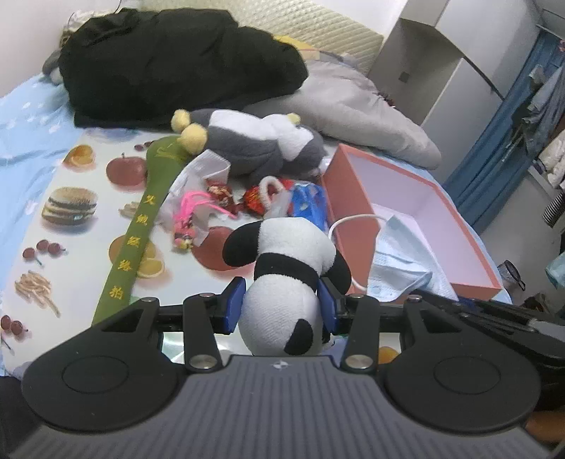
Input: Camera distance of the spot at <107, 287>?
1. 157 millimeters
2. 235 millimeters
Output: 2
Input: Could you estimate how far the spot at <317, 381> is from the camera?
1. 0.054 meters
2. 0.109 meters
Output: 1
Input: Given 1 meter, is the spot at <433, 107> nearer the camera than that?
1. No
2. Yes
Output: 1
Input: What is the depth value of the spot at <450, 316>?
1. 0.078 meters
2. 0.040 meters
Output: 1
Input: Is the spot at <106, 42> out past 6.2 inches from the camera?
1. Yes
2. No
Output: 1
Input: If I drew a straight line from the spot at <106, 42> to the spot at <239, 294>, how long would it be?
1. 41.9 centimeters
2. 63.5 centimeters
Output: 2
